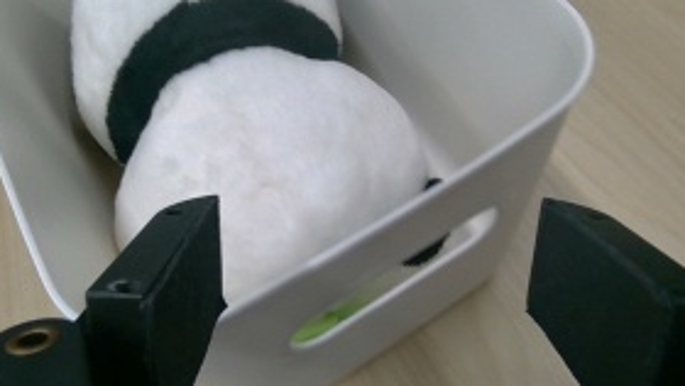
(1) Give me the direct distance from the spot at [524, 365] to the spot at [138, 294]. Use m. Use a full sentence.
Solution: distance from the spot at [524, 365] to the spot at [138, 294] is roughly 0.233 m
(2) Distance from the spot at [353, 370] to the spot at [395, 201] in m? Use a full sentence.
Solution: The spot at [395, 201] and the spot at [353, 370] are 0.099 m apart.
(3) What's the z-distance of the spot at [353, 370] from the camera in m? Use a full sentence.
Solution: The spot at [353, 370] has a depth from the camera of 0.258 m.
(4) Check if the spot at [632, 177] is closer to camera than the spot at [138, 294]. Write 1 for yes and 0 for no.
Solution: 0
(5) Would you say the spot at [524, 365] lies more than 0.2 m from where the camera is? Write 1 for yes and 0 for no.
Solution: 1
